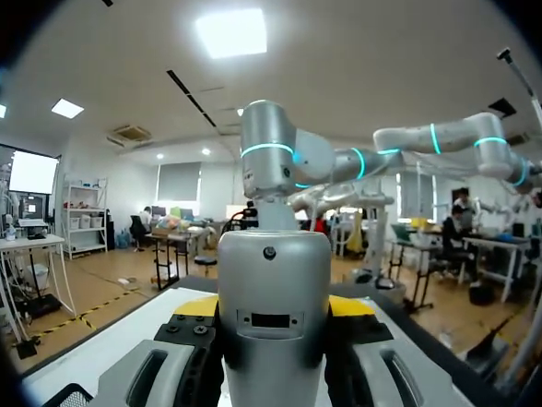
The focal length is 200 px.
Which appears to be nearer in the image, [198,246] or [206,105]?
[206,105]

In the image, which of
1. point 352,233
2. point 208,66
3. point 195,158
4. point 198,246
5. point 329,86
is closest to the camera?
point 208,66

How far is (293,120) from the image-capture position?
3212 millimetres

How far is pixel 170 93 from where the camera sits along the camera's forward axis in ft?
7.14

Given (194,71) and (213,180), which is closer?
(194,71)

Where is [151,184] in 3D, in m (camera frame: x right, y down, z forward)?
(-3.578, -0.620, 5.063)

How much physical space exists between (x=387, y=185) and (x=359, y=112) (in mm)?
2766

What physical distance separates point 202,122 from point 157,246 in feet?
7.71

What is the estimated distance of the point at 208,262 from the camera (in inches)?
87.33

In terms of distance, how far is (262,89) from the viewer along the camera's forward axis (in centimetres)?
233.3

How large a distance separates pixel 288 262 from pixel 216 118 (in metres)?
3.54

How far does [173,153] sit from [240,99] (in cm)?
266.8

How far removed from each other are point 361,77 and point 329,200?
65.77 inches

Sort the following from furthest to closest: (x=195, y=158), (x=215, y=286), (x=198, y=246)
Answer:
1. (x=195, y=158)
2. (x=198, y=246)
3. (x=215, y=286)

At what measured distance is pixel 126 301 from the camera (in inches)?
59.48

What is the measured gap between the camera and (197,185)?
4.86 meters

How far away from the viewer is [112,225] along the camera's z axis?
3678 millimetres

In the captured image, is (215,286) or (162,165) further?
(162,165)

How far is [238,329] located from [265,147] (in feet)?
0.97

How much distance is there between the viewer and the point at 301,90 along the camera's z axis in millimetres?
2313

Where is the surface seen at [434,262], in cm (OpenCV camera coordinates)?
(303.8, 105.6, 255.7)

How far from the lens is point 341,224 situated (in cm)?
469.4

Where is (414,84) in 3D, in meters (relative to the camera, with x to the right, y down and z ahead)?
(1.764, -1.534, 1.605)
